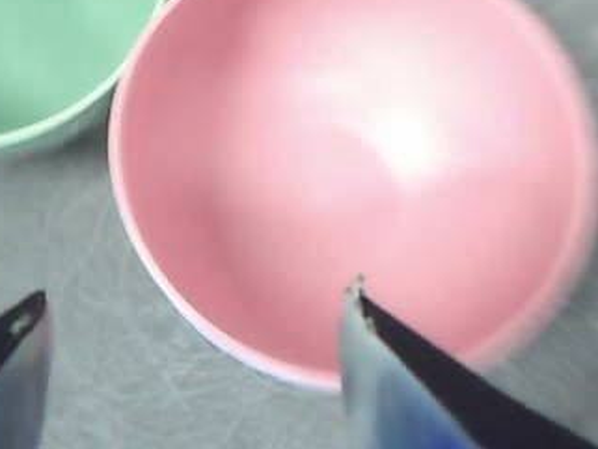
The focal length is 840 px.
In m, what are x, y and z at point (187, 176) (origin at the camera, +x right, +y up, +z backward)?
(-0.042, 0.018, -0.312)

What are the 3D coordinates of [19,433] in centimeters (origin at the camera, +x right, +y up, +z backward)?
(-3.7, -2.8, -11.1)

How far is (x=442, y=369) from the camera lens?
109 millimetres

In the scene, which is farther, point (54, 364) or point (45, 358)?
point (54, 364)

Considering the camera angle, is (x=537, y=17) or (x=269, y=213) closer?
(x=269, y=213)

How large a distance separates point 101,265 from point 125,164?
3.55 inches

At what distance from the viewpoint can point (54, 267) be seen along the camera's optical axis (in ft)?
1.136

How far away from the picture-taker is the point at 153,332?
0.342m

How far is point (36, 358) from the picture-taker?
11.5 cm

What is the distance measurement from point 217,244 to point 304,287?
3.7cm

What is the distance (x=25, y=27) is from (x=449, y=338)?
232 millimetres

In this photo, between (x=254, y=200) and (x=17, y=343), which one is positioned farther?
(x=254, y=200)

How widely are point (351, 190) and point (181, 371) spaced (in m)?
0.100

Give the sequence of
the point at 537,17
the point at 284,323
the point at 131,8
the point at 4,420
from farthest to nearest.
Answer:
the point at 537,17 > the point at 131,8 > the point at 284,323 > the point at 4,420

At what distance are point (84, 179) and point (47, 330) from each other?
0.243m

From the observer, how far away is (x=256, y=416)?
0.337 m

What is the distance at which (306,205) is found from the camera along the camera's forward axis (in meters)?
0.343

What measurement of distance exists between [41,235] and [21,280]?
2.0 cm

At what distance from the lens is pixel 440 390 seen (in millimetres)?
102

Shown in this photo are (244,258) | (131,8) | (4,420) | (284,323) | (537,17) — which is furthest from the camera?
(537,17)

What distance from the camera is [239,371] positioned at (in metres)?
0.340

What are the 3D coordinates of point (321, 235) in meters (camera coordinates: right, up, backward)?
(0.009, -0.004, -0.340)

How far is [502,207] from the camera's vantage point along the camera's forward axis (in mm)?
314
